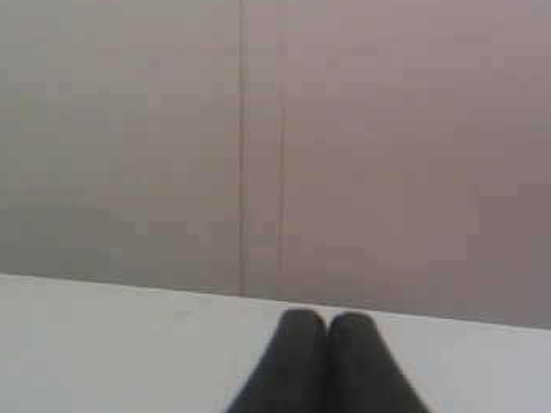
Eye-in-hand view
[request] How far from the surface at (214, 125) is the surface at (347, 373)? Use cm. Round it.
[reply] Approximately 91 cm.
[request] Now find how far the surface at (150, 217) is from the surface at (532, 381). Use cm. Round it.
[reply] About 57 cm apart.
[request] Given the surface at (476, 244) and the surface at (532, 381), return the one farther from the camera.
[reply] I'd go with the surface at (476, 244).
[request] Determine whether the surface at (390, 249) is positioned farther from the camera than the surface at (246, 326).
[reply] yes
[request] distance from camera to the surface at (347, 373)? Use cm. Round it.
[reply] 10 cm or so.
[request] Camera-to-surface at (150, 217) range? Use cm. Round it.
[reply] The camera is 107 cm from the surface at (150, 217).
[request] The surface at (246, 326) to the surface at (390, 249), how far? Use cm. Round it.
[reply] That's roughly 32 cm.
